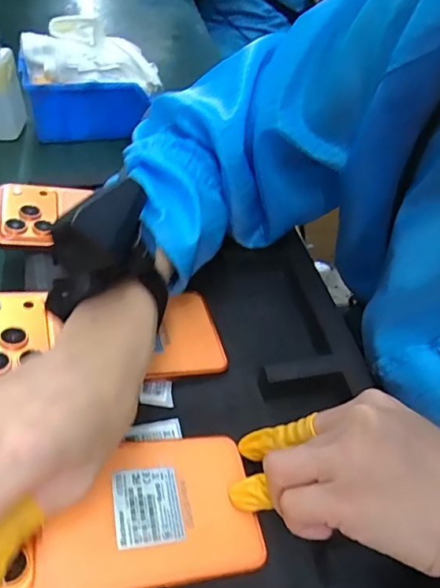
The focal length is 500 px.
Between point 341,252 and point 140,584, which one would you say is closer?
point 140,584

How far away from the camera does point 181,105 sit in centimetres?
32.1

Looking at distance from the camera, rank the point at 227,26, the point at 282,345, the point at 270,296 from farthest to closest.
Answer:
the point at 227,26 > the point at 270,296 > the point at 282,345

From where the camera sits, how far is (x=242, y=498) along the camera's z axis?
0.871 feet

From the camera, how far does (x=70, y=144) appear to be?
0.540 m

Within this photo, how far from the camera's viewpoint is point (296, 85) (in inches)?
11.87

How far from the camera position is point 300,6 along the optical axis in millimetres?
1118

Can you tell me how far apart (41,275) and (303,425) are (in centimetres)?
22.0

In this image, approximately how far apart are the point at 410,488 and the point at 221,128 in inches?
8.98

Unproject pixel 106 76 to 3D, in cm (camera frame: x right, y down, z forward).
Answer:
(-11.4, -21.7, 50.0)

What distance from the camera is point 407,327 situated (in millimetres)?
289

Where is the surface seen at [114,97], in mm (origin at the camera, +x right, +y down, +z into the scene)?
(-109, -203, 518)

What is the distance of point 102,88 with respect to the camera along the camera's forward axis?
50.6cm

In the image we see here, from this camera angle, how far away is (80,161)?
0.545 meters

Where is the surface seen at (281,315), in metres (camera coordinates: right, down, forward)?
(0.048, 0.017, 0.385)

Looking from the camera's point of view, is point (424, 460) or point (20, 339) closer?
point (424, 460)

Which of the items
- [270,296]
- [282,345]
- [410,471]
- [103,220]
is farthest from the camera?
[270,296]

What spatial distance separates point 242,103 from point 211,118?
0.022 m

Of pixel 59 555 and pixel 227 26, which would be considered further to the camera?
pixel 227 26

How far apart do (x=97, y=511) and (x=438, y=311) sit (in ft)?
0.689

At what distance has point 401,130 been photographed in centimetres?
28.5

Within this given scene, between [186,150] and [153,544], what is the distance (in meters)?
0.244

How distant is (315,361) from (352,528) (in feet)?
0.435
